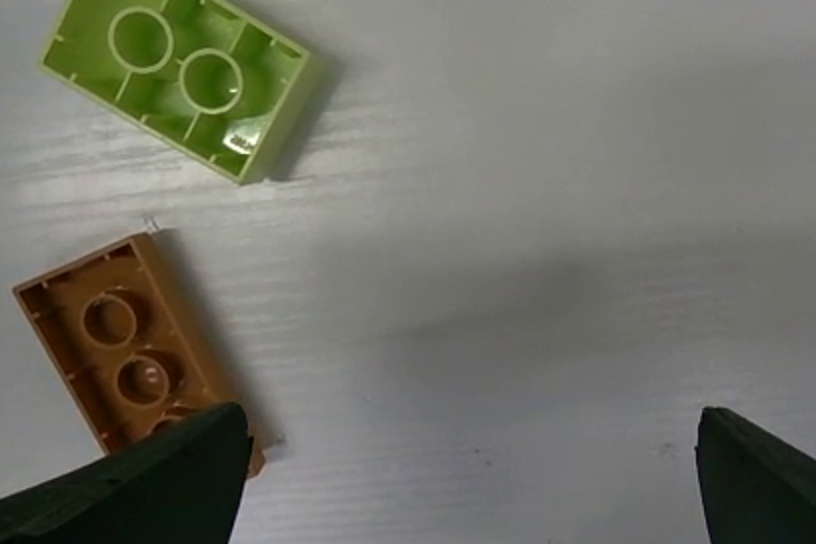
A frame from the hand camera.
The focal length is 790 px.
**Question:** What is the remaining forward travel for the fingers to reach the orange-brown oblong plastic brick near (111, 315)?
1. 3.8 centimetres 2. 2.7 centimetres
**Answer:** 1

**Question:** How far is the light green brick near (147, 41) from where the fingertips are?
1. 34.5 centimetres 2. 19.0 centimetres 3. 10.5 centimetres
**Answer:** 3

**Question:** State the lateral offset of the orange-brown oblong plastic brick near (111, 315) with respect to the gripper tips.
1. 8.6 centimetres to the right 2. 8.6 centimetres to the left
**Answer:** 2

